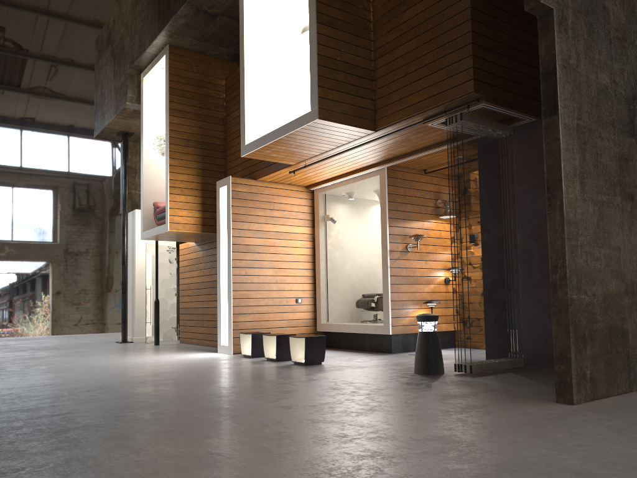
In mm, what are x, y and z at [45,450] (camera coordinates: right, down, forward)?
(-1609, 1087, 3249)

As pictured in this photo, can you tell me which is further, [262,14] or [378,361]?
[262,14]

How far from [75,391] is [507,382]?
4365 millimetres

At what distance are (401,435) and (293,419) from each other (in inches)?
35.0

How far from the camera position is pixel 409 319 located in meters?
9.00

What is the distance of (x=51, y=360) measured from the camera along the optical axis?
29.4 feet

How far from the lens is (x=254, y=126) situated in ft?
27.2

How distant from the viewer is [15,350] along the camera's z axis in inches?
445

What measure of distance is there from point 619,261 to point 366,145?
395 cm

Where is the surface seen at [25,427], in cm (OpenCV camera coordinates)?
(-207, 114, 390)

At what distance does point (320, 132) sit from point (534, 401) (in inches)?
169

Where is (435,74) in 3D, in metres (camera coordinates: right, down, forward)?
(1.35, -2.22, 6.38)

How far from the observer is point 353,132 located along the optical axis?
7237mm

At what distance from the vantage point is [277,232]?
10055 mm

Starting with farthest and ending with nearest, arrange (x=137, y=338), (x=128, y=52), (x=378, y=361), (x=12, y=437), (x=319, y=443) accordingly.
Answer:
(x=137, y=338) > (x=128, y=52) > (x=378, y=361) > (x=12, y=437) > (x=319, y=443)

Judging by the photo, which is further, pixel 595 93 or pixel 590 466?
pixel 595 93

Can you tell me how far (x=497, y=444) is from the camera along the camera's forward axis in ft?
10.4

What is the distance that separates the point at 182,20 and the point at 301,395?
7.34 metres

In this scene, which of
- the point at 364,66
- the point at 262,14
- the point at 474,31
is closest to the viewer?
the point at 474,31

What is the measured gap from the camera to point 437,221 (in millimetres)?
9545

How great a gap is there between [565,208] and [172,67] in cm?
825

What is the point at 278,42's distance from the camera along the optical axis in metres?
8.66

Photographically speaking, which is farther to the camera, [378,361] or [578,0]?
[378,361]
